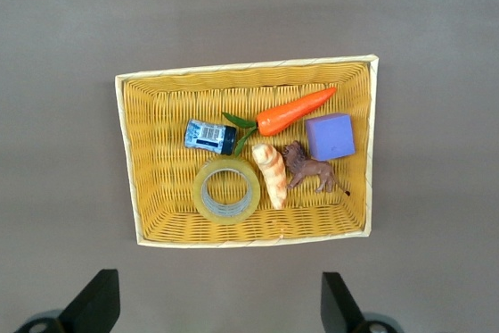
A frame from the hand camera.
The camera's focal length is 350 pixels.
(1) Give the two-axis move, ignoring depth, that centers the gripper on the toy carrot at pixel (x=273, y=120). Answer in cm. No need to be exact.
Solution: right by 6 centimetres; up by 7 centimetres
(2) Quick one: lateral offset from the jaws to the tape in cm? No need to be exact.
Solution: left by 3 centimetres
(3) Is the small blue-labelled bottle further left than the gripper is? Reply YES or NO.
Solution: YES
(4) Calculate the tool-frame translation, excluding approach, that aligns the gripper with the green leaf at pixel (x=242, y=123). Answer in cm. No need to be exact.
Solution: right by 1 centimetre; up by 6 centimetres
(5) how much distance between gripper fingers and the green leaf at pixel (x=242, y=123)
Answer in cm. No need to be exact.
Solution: roughly 41 centimetres
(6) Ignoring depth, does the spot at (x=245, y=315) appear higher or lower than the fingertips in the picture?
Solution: lower
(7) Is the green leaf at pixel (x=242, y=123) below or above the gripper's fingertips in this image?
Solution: above
